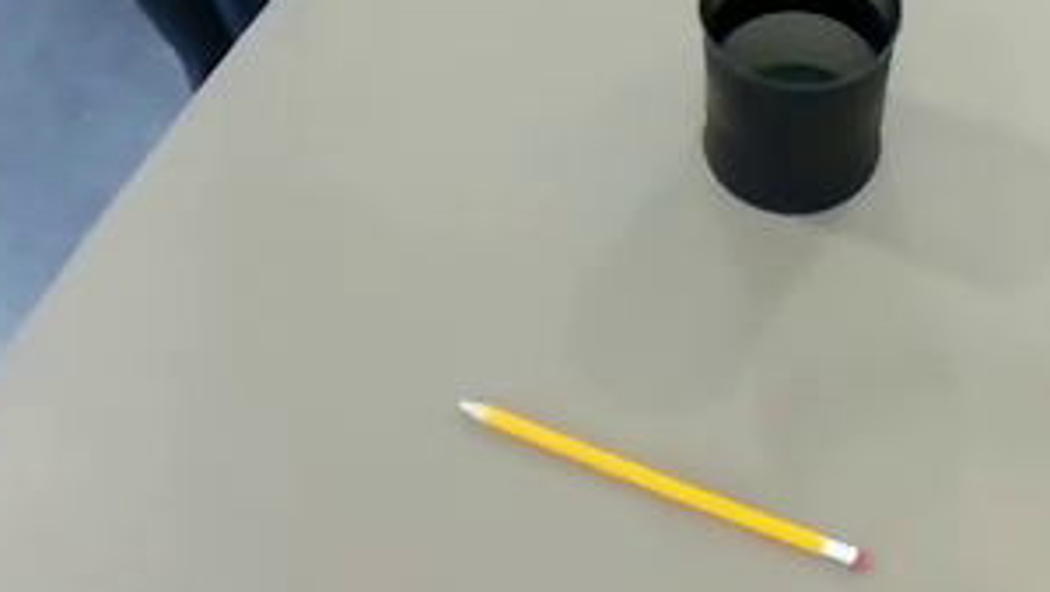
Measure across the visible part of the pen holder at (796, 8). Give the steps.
Physical size ≈ 7.1 cm
Edges: (708, 71), (887, 71)
Size in pixels = 887 − 708 = 179 px
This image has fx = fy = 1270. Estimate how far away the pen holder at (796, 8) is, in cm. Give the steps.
Depth = focal length × physical size ÷ size in pixels = 1270 × 7.1 ÷ 179 = 50.4 cm
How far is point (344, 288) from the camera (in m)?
0.583
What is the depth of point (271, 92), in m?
0.632
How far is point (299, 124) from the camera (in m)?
0.622
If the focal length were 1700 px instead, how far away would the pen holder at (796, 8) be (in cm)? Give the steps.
Depth = focal length × physical size ÷ size in pixels = 1700 × 7.1 ÷ 179 = 67.4 cm
